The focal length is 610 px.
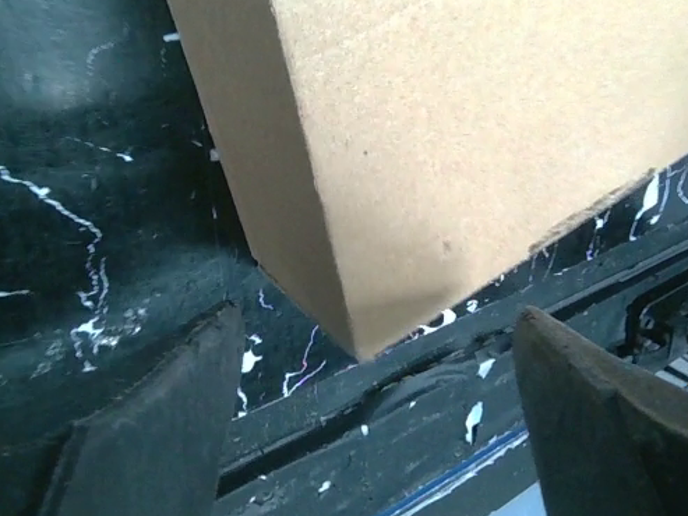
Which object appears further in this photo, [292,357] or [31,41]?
[292,357]

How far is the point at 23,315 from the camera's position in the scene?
6.43 inches

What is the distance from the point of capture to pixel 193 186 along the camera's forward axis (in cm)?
17.4

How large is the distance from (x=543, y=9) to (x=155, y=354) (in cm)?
11.2

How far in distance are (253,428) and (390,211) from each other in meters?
0.128

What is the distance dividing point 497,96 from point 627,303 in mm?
270

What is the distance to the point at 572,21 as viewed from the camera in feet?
0.468

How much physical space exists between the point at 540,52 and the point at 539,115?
0.051 feet

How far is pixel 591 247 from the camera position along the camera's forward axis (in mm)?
309

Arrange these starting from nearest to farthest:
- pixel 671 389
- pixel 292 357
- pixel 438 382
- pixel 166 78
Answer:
pixel 671 389 → pixel 166 78 → pixel 292 357 → pixel 438 382

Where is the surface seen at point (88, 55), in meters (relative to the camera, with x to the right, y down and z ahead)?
(-0.060, -0.048, 0.146)

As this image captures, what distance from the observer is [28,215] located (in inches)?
6.06

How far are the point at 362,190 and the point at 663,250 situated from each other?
303mm

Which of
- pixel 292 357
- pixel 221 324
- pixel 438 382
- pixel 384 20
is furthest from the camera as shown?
pixel 438 382

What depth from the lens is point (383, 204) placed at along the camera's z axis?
133 mm

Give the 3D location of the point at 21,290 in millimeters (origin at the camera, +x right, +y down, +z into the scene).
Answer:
(-82, 8, 160)

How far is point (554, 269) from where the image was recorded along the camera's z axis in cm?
29.8

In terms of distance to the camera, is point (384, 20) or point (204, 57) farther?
point (204, 57)

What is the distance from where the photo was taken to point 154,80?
6.17 inches

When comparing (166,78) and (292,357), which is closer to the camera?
(166,78)

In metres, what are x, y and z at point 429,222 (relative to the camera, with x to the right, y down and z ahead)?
(0.021, -0.008, 0.143)

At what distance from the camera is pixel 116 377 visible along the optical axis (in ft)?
0.326
